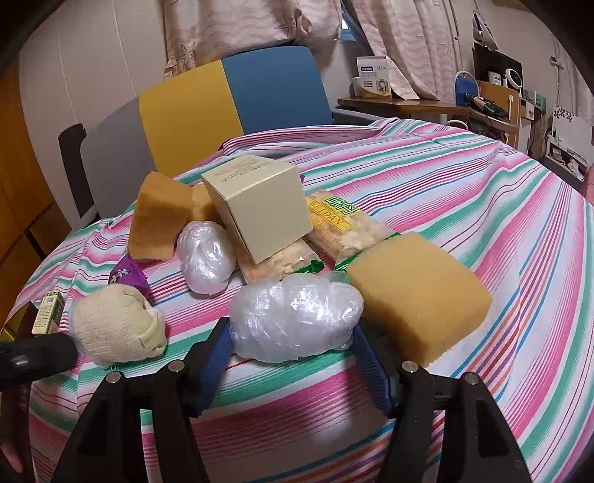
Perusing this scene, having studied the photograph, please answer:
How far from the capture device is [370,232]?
16.2 centimetres

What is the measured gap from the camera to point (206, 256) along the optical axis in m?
0.16

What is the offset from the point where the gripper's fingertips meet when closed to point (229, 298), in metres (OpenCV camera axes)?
(-0.047, -0.008, 0.034)

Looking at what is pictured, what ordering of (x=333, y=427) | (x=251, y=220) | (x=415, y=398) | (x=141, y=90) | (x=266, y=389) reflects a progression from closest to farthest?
(x=415, y=398)
(x=333, y=427)
(x=266, y=389)
(x=251, y=220)
(x=141, y=90)

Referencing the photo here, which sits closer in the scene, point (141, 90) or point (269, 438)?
point (269, 438)

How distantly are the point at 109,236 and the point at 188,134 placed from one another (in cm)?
60.8

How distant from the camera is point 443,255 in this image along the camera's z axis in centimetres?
10.8

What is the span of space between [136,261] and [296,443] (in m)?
0.23

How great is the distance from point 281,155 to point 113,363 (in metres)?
0.39

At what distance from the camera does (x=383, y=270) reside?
0.361 feet

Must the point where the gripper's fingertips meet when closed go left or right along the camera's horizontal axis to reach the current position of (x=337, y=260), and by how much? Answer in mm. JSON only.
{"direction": "right", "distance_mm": 30}

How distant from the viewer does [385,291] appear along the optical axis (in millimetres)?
101

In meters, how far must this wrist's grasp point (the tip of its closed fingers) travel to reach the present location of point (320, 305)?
0.04

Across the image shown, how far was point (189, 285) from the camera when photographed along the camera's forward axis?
159 millimetres

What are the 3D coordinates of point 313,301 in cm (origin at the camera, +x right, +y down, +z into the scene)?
(1.0, 1.8, 9.9)

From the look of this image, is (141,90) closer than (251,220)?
No

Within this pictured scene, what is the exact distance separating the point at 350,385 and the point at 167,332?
13.0 centimetres

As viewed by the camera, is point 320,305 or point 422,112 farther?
point 422,112

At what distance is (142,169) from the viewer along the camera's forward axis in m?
0.73

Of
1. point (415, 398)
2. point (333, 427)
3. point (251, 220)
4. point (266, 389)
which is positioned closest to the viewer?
point (415, 398)

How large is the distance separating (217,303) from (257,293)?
2.68 inches

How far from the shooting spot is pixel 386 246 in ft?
0.40

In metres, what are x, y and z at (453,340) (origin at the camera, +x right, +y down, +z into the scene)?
(0.075, 0.037, 0.081)

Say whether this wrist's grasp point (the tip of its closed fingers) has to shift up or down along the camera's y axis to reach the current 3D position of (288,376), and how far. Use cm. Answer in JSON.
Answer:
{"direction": "down", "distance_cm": 2.6}

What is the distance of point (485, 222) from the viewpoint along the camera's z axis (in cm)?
15.7

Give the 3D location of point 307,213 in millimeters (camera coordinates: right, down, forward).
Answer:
(11, -33, 158)

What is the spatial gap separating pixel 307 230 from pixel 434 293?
9.9 centimetres
